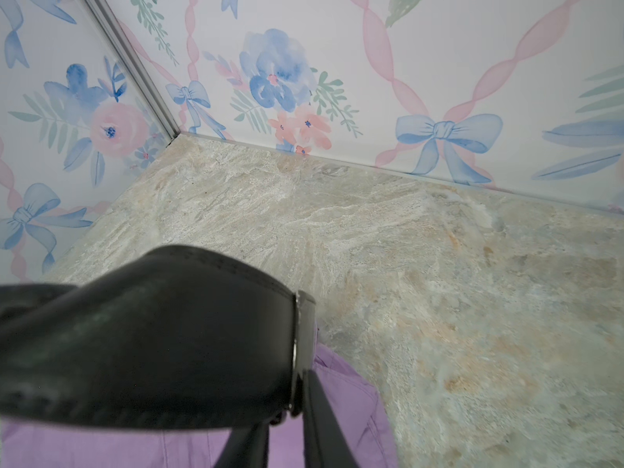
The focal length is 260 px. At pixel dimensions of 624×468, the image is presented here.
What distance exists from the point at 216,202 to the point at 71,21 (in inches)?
17.76

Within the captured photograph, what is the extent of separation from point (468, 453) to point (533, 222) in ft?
1.006

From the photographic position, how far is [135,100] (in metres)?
0.640

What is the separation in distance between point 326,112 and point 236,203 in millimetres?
239

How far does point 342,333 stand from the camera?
358 mm

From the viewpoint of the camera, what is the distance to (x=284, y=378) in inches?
2.83

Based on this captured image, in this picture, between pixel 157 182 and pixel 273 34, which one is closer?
pixel 273 34

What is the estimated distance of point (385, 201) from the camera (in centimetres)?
47.1

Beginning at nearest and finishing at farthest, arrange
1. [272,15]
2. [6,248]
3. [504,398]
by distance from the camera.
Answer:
[504,398]
[272,15]
[6,248]

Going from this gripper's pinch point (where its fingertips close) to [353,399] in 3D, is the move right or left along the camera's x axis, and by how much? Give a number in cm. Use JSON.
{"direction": "right", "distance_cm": 5.2}

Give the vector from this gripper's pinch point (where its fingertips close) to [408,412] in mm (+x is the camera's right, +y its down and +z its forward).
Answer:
(114, 135, 208)

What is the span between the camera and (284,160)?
57.1cm

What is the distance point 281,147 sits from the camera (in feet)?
2.012

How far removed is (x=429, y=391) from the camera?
0.312m

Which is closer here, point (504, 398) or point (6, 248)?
point (504, 398)

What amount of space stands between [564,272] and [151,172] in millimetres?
791

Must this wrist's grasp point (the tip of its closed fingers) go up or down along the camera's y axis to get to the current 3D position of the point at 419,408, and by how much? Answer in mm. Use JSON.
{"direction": "down", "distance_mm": 131}

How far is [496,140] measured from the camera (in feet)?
1.365

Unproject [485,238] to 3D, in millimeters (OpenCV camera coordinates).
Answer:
(253, 6, 408)

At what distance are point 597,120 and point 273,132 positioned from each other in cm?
50.7

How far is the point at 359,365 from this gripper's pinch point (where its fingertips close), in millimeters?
268

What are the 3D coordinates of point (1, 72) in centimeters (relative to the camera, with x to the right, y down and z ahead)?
(-56.3, -27.4, 42.7)

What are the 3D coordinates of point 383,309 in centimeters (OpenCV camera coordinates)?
(9.6, 9.7, 36.8)

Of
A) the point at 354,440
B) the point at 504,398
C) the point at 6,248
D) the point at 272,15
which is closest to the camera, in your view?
the point at 354,440

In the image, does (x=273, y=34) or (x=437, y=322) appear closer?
(x=437, y=322)

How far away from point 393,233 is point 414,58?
235 mm

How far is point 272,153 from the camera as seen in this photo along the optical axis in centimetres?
59.1
